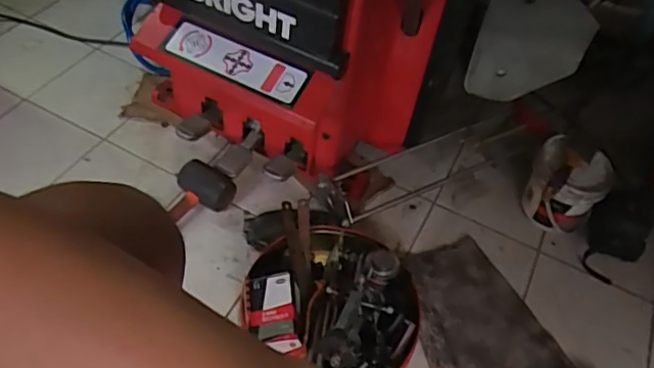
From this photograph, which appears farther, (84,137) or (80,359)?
(84,137)

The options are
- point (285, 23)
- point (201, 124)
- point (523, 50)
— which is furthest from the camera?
point (201, 124)

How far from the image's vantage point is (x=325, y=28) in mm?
804

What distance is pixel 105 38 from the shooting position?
1225 millimetres

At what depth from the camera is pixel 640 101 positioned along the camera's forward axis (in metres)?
1.342

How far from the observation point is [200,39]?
0.886 metres

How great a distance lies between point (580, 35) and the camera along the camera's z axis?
882 millimetres

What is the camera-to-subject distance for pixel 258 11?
2.702ft

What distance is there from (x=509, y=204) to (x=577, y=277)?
0.169 m

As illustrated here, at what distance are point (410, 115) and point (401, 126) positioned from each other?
27 mm

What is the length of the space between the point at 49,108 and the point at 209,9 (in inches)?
18.18

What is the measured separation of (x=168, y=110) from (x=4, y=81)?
1.146 ft

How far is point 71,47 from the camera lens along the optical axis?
4.034 feet

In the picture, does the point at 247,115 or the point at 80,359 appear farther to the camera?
the point at 247,115

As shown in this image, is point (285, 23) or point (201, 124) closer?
point (285, 23)

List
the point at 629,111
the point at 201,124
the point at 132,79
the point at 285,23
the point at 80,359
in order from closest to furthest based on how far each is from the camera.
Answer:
the point at 80,359, the point at 285,23, the point at 201,124, the point at 132,79, the point at 629,111

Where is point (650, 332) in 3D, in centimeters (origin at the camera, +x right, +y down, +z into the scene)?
(51.3, 23.5, 93.3)

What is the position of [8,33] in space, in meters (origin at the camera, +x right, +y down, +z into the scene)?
(-0.690, -0.327, 1.227)

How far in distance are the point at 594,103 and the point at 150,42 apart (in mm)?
1014

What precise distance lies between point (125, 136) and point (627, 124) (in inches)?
44.52

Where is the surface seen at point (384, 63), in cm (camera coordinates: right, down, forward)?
(9.3, -19.5, 92.6)

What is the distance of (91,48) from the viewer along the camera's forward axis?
4.011 ft

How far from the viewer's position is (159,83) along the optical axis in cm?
115.1
